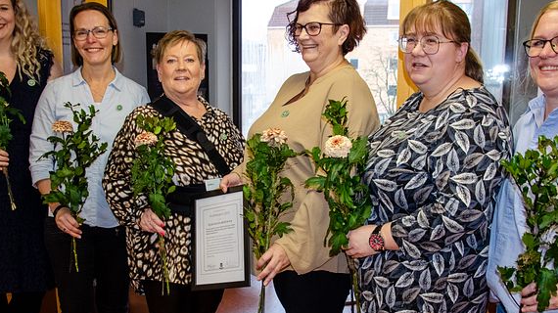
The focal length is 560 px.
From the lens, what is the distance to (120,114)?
240cm

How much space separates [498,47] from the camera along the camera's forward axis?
6.74 feet

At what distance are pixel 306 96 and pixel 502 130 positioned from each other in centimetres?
65

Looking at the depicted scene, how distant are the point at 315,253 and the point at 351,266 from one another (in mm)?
135

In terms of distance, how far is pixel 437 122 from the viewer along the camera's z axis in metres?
1.58

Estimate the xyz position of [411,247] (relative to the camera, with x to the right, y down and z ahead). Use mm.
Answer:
(379, 262, 1590)

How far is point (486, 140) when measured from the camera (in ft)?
4.96

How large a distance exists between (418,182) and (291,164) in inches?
17.8

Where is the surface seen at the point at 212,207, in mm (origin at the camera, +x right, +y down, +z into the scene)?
(-242, 188, 2040)

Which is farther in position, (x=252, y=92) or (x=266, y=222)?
(x=252, y=92)

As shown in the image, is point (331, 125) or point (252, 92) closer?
point (331, 125)

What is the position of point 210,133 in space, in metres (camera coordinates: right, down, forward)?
(-0.26, -0.09, 2.17)

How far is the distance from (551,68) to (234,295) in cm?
313

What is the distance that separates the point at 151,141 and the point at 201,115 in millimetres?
313

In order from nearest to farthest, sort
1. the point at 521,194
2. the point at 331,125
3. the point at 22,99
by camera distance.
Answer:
the point at 521,194 < the point at 331,125 < the point at 22,99

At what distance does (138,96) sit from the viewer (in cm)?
246

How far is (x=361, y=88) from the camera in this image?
1.87 m

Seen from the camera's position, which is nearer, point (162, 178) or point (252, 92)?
point (162, 178)

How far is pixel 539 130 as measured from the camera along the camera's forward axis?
4.96 ft

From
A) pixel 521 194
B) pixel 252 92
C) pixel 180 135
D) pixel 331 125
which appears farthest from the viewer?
pixel 252 92

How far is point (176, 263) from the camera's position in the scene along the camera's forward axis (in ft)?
6.86

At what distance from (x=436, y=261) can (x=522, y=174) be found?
38 centimetres

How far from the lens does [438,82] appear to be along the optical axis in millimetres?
1682
